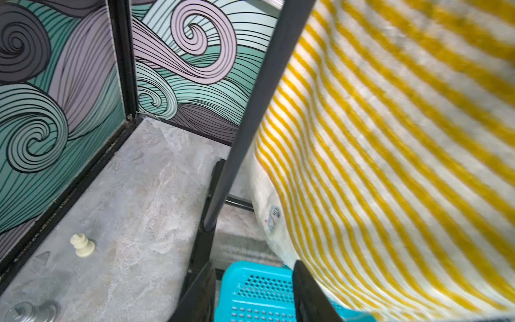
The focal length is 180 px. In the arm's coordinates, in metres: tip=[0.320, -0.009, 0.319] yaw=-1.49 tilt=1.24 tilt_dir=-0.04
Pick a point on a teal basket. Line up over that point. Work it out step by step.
Teal basket: pixel (256, 291)
Where the gripper would land: (192, 320)
Offset right in the picture ≈ 0.107 m
Offset up in the picture ≈ 0.043 m
Picture right, in the arm's axes = (cos(yaw), sin(yaw)) = (cos(-1.49), sin(-1.49)) = (0.081, -0.997)
Picture up, in the arm's axes = (-sin(yaw), cos(yaw)) = (0.997, 0.081)
Move = offset right × picture right + offset up × picture up = 0.107 × (0.081, -0.997) + 0.043 × (0.997, 0.081) = (0.052, -0.103) m
Goal = tip + move = (0.320, -0.009) + (0.052, -0.103) = (0.372, -0.112) m
Length of the move = √(0.052² + (-0.103)²) = 0.115 m
Lined up before moving (within 0.02 m)? 0.115 ≥ 0.02, so no
